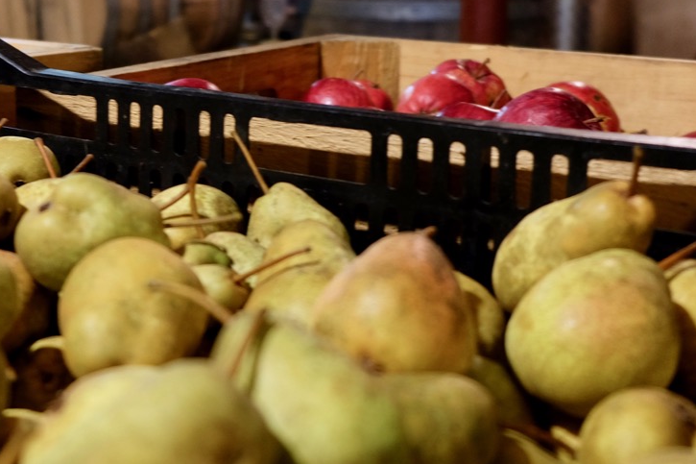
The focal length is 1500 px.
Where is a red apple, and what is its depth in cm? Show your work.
Pixel: (549, 110)
Edges: (501, 108), (597, 117)
Size in the image = √((597 - 501)² + (117 - 108)²) = 96 px
Physical size ≈ 7.0 cm
Distance from the camera = focal length · physical size / size in the image = 1500 · 7.0 / 96 = 109.4 cm
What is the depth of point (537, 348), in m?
0.864
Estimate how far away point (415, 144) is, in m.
0.950
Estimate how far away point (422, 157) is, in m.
0.965
